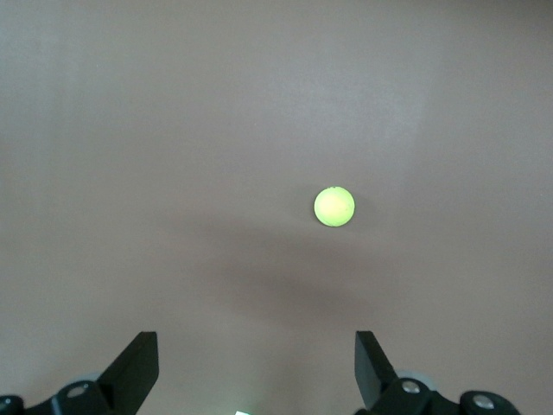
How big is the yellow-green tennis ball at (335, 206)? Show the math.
Physical span ≈ 6.4 cm
Endpoints: (314, 206), (354, 206)
Span in pixels = 354 - 314 = 40 px
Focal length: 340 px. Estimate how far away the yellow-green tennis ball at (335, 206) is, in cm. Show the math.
Depth = focal length * physical span / span in pixels = 340 * 6.4 / 40 = 54.4 cm
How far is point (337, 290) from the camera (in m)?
0.609
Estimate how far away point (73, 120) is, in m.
0.614
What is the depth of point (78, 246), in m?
0.654
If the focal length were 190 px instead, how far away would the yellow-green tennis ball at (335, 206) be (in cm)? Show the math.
Depth = focal length * physical span / span in pixels = 190 * 6.4 / 40 = 30.4 cm
